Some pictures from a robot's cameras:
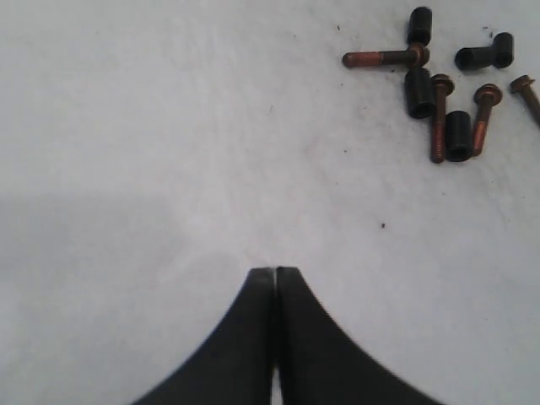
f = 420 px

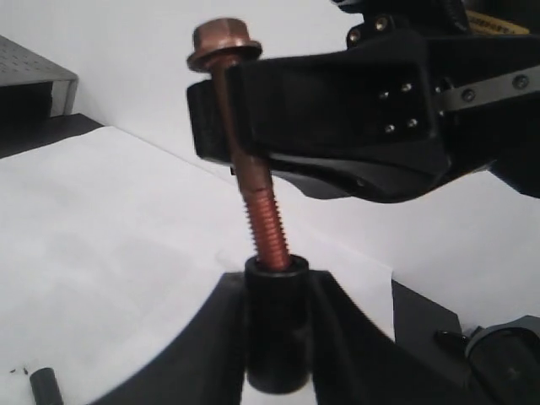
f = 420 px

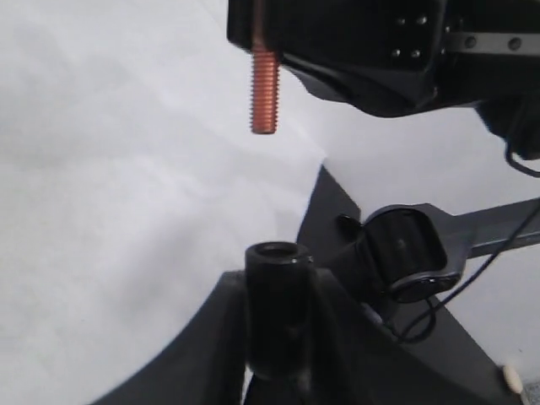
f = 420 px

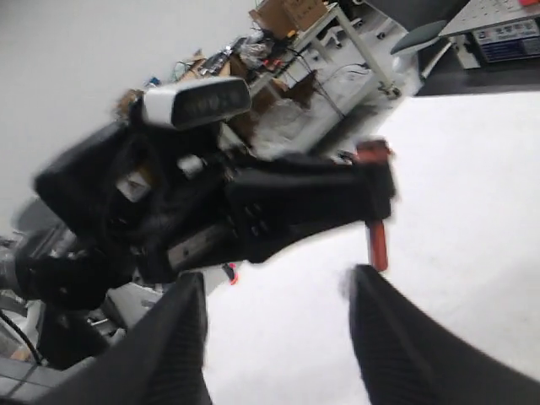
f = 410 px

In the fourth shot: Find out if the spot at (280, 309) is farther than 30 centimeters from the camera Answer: Yes.
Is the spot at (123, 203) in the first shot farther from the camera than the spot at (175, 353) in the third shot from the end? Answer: Yes.
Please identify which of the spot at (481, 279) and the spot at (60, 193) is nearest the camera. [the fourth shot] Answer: spot at (60, 193)
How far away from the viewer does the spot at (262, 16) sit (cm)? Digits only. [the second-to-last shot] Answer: 14.9
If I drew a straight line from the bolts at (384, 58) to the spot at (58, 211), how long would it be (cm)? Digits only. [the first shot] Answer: 23.1
